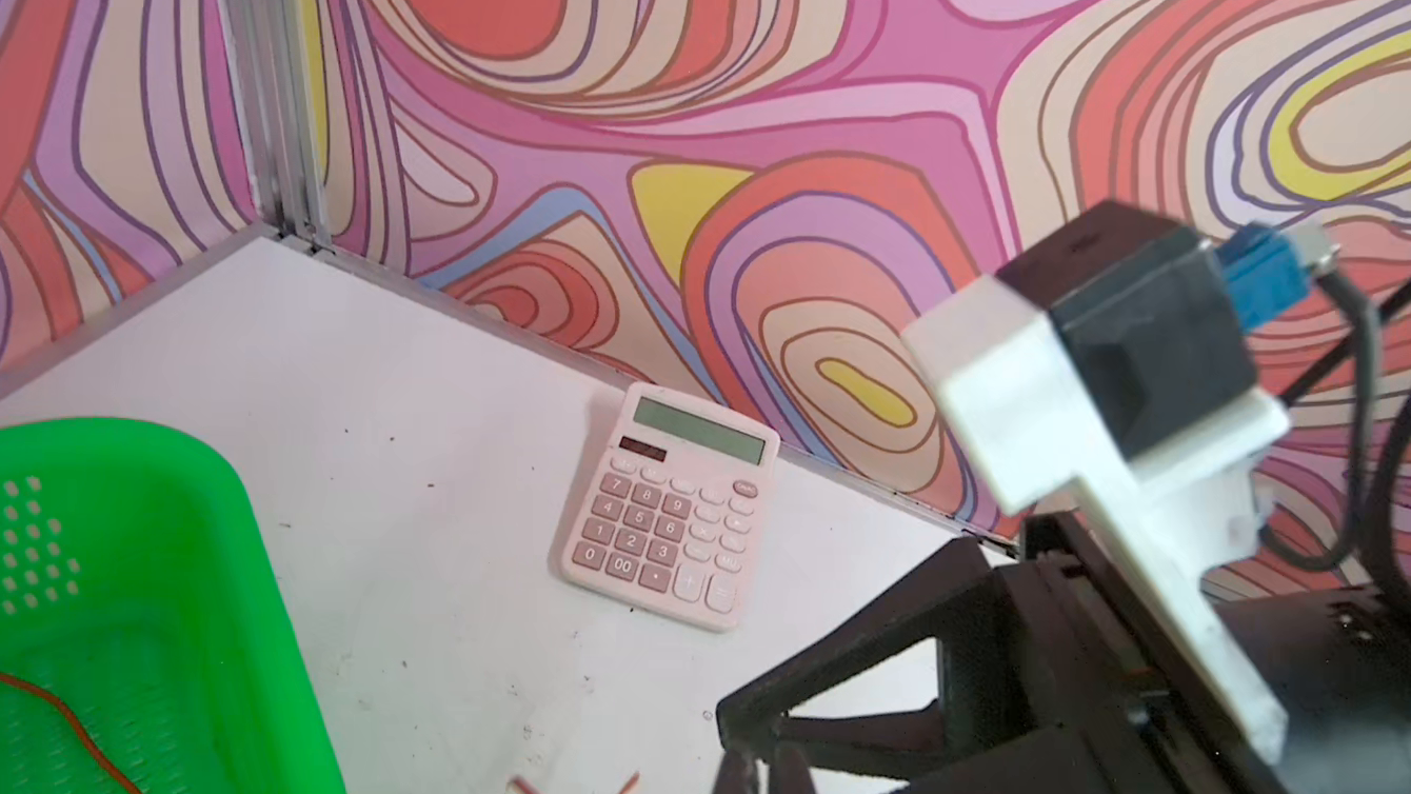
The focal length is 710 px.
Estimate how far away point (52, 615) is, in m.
0.339
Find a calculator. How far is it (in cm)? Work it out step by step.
Pixel: (676, 484)
Edge pixels: (643, 607), (702, 398)
Span in pixels = sqrt((702 - 643)^2 + (607 - 398)^2) = 217 px
Actual span: about 14.9 cm
Depth = focal length * actual span / span in pixels = 710 * 14.9 / 217 = 48.8 cm
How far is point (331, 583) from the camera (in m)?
0.400
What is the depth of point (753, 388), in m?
0.624
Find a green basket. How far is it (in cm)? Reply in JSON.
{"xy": [58, 550], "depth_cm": 33.0}
